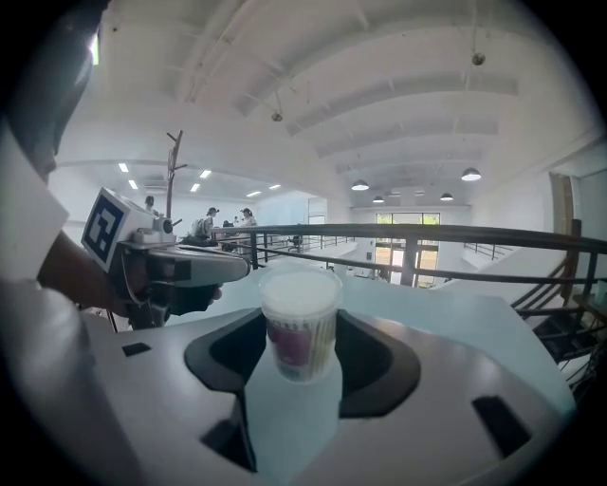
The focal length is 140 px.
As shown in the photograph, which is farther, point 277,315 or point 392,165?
point 392,165

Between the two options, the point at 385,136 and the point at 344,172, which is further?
the point at 344,172

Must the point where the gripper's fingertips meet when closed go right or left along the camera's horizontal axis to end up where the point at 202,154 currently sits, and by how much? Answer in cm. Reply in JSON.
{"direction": "left", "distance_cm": 198.7}

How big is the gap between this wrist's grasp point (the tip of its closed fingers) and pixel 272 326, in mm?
29

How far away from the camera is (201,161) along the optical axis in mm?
2300

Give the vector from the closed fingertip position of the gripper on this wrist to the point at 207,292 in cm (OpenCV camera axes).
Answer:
(-10.7, 1.1, 4.0)

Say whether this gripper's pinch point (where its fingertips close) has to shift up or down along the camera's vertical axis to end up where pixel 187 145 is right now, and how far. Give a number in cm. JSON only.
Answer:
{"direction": "up", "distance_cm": 182.7}

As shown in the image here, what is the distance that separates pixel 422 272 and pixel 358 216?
20.674 feet

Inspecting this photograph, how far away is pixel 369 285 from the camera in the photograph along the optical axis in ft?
1.96

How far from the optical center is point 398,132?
2.86 meters

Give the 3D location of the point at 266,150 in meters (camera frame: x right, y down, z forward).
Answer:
(-0.941, -2.268, 3.260)

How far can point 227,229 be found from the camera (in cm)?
203.3

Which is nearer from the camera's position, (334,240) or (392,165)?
(392,165)

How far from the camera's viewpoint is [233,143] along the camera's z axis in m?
2.64

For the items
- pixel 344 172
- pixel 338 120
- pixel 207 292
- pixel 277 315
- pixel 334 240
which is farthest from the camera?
pixel 334 240

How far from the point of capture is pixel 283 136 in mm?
3429

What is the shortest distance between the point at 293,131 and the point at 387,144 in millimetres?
2748

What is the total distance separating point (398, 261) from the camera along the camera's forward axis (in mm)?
5973

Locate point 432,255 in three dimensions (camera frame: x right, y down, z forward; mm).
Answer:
(5533, 702, 4923)

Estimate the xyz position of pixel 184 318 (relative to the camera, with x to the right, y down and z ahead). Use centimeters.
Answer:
(-36.0, 24.0, 33.0)

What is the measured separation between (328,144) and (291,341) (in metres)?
5.10

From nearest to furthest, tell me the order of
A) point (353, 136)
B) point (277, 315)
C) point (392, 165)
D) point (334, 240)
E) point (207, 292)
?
point (277, 315), point (207, 292), point (353, 136), point (392, 165), point (334, 240)

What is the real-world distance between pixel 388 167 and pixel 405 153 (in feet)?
3.00

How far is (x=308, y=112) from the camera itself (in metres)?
2.75

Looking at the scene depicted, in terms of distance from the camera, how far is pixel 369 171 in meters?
4.88

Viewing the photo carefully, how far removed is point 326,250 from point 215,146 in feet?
15.31

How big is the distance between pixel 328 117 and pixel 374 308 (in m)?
3.97
